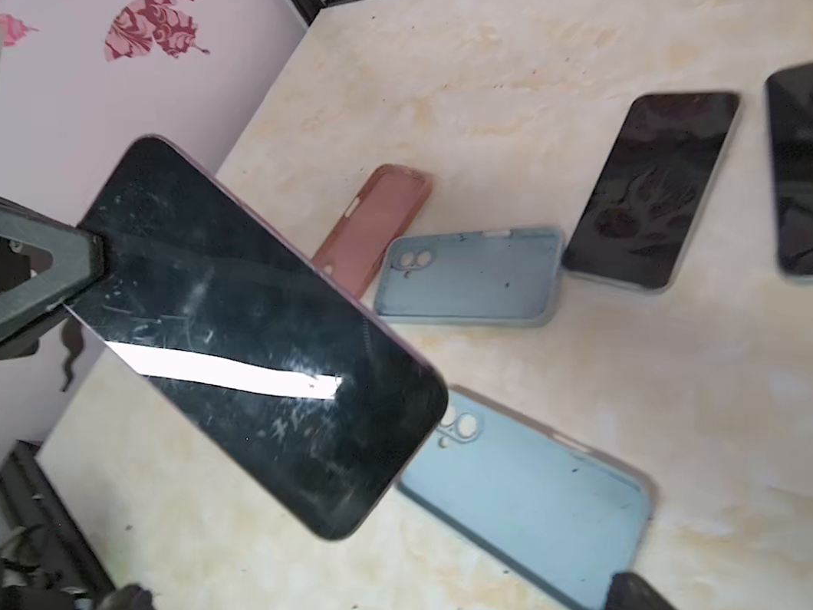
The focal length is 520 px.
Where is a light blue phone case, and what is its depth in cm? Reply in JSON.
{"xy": [555, 509], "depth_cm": 29.4}
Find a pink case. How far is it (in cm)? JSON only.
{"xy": [386, 205], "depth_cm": 49.0}
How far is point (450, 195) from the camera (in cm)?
45.4
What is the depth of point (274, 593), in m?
0.366
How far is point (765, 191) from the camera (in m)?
0.313
